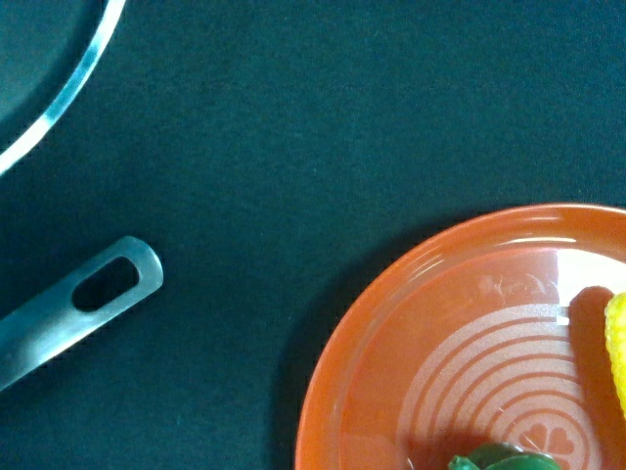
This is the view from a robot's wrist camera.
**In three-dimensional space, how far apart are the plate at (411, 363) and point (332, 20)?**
I'd say 13.3 cm.

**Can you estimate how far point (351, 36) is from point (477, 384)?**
The distance is about 13.9 cm.

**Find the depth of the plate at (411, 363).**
Its depth is about 22.4 cm.

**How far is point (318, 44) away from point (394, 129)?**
Around 4.3 cm.

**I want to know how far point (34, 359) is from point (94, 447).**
4.1 cm

